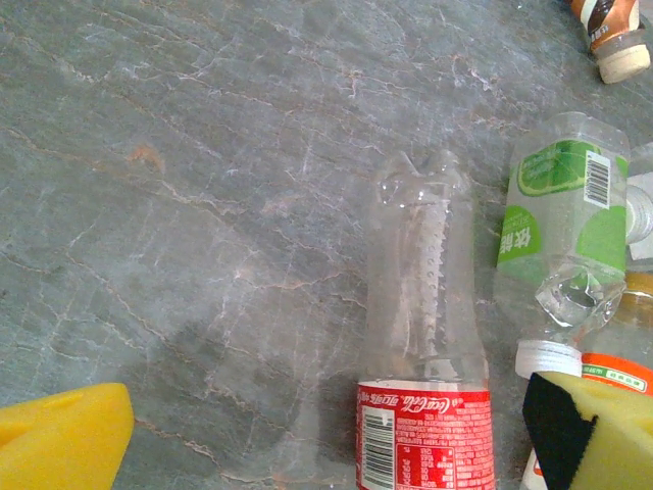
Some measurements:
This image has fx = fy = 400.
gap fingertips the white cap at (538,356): 17.0 cm
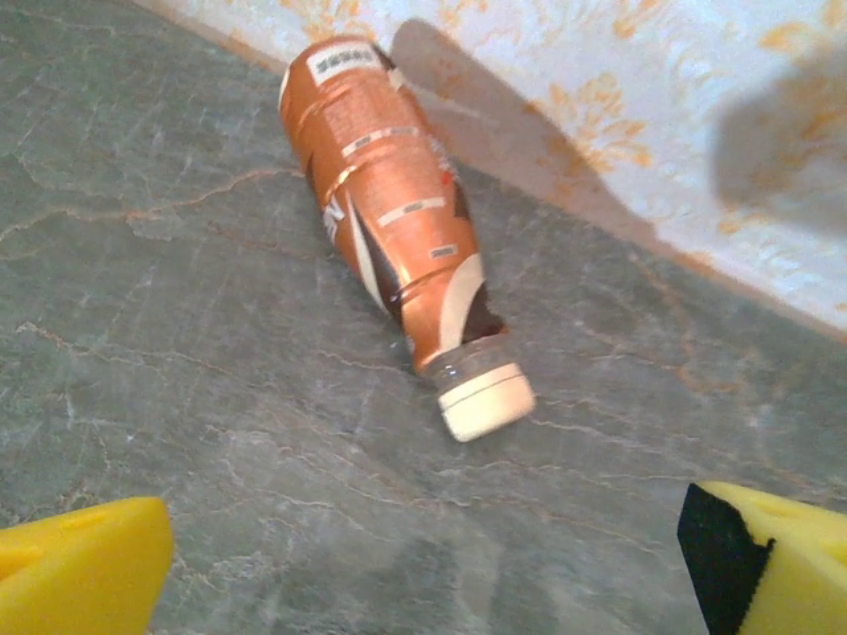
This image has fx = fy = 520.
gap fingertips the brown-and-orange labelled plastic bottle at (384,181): 12.7 cm
